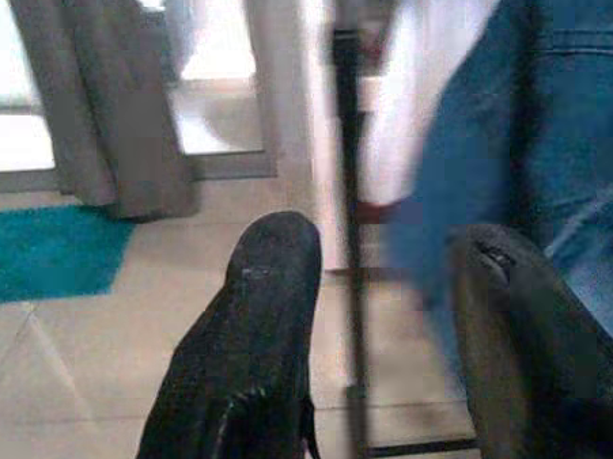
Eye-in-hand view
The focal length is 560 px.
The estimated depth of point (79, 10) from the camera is 1024 mm.
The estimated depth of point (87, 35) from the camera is 1051 mm.
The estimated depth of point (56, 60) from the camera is 1071 mm.
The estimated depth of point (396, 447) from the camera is 896 mm.
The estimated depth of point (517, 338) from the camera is 69 mm.
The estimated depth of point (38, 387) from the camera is 1038 mm.
